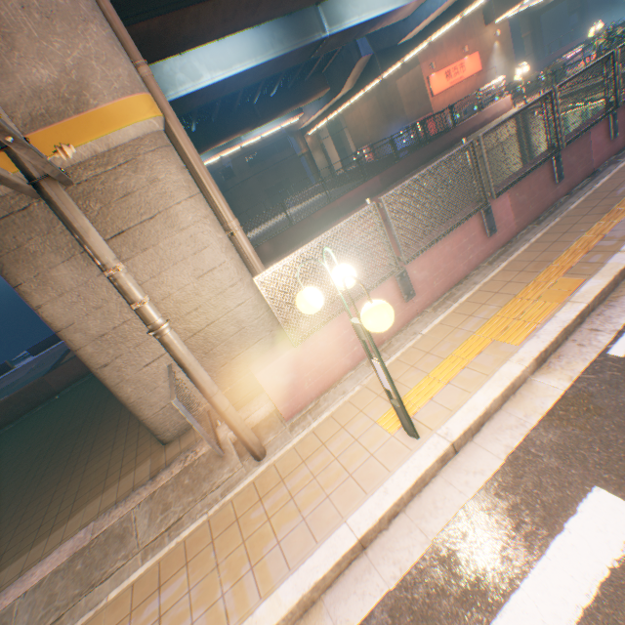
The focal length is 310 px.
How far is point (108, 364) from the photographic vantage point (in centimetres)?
503

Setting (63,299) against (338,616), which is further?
(63,299)

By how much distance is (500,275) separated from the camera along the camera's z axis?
5637mm

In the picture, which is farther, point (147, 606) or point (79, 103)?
point (79, 103)

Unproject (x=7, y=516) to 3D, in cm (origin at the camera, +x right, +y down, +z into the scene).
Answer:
(-605, 404, 620)

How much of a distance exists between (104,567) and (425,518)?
4.13 meters

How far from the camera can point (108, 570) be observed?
3.99 metres

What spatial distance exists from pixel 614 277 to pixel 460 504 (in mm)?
3881

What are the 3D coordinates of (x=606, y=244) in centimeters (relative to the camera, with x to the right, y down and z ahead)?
(471, -109, 500)

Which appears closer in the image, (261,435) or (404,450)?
(404,450)

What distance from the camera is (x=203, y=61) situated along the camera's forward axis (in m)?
13.0

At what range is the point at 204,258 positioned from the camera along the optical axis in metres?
5.37

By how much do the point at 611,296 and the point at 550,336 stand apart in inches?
50.0

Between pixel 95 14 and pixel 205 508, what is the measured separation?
6874 mm

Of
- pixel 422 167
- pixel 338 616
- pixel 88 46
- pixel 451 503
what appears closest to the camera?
pixel 338 616

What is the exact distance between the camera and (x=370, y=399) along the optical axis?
452 centimetres

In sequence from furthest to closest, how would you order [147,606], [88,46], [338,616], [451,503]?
[88,46] > [147,606] > [451,503] > [338,616]

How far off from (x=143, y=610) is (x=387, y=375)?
3701 mm

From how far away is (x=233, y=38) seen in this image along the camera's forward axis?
13.4 meters

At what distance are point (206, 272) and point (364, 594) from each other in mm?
4746

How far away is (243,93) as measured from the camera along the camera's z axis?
22.4m

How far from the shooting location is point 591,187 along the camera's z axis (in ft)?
22.5

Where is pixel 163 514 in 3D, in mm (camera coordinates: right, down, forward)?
(-2066, 2798, 4336)
